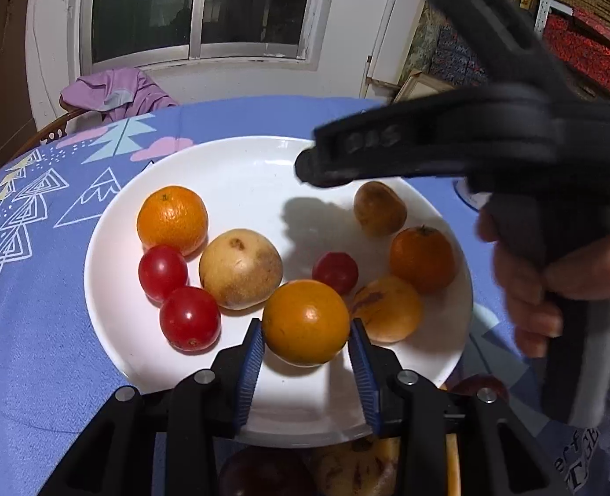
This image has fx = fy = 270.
[request] What distance separates the white plate at 107,322 from the camera?
[reply] Roughly 9.9 centimeters from the viewpoint.
[request] Estimate depth: the spot at pixel 462,266.
[reply] 16.5 centimeters from the camera.
[request] Need depth of the orange fruit at 305,322 from the camera.
[reply] The orange fruit at 305,322 sits about 9.9 centimeters away.
